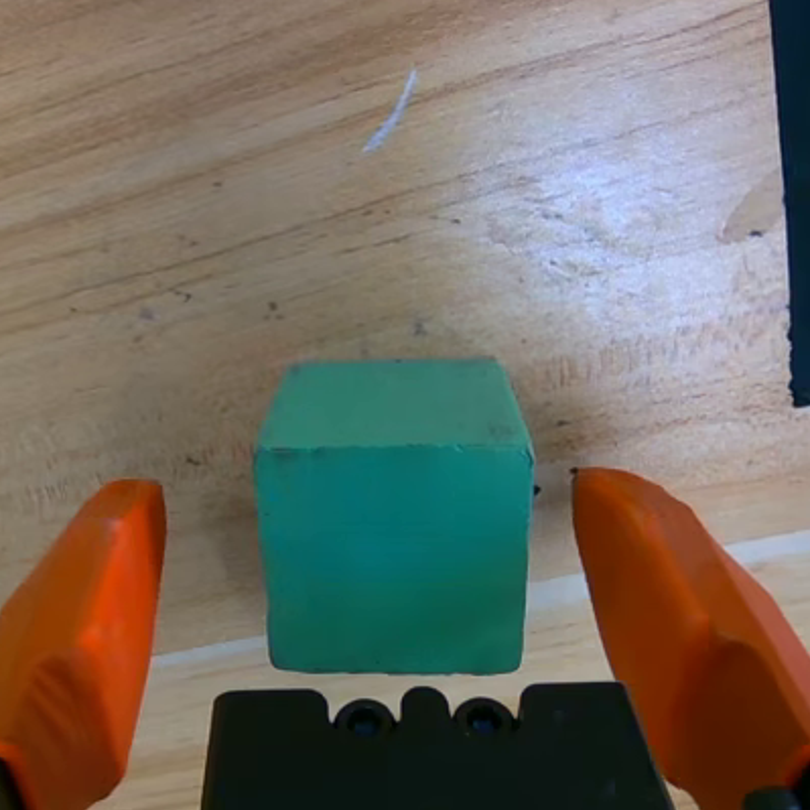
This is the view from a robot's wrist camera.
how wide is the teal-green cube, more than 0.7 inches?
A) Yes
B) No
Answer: A
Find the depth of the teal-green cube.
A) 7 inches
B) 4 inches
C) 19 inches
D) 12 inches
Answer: B
